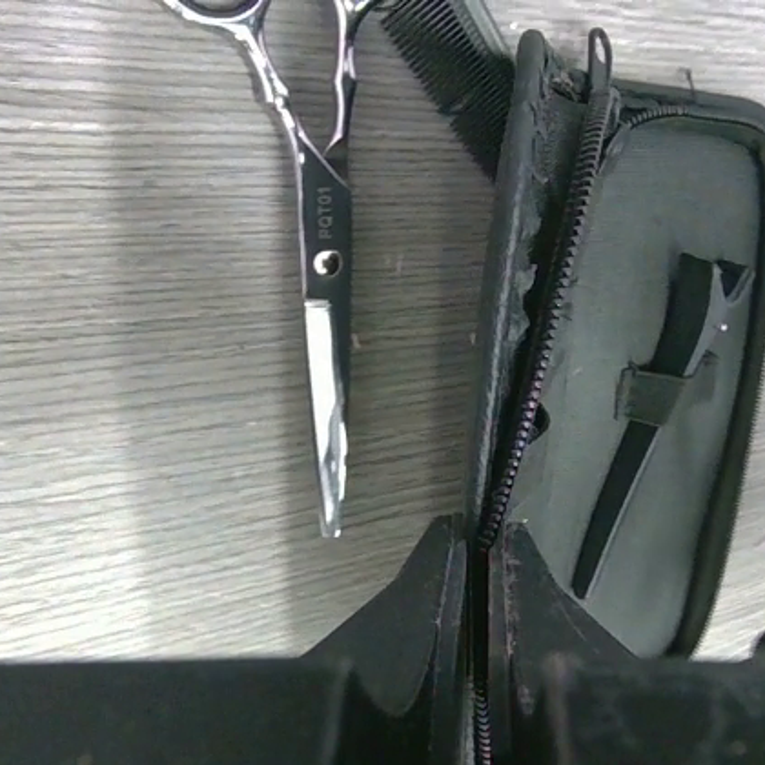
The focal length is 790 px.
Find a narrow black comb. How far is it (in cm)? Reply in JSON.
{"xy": [430, 44], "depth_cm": 17.9}
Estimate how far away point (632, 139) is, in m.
0.20
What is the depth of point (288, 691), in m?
0.03
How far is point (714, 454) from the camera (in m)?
0.28
